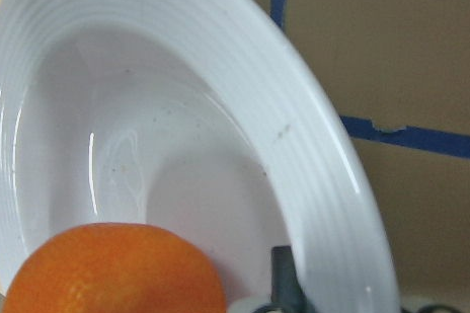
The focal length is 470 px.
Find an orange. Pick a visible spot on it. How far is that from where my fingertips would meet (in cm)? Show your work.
Where the fingertips would meet: at (303, 277), depth ≈ 16.0 cm
Orange: at (102, 285), depth ≈ 15.1 cm
Ahead = object depth - fingertip depth = 15.1 - 16.0 = -0.9 cm
Right of the fingertips ≈ -6.5 cm
Down from the fingertips ≈ 0.0 cm
Straight-line distance = sqrt(ahead^2 + right^2 + down^2) = sqrt((-0.9)^2 + (-6.5)^2 + 0.0^2) = 6.6 cm
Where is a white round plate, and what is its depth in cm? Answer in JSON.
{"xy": [146, 96], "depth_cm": 19.0}
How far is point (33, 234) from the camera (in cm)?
22.8
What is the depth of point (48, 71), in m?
0.200
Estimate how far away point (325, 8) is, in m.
0.225
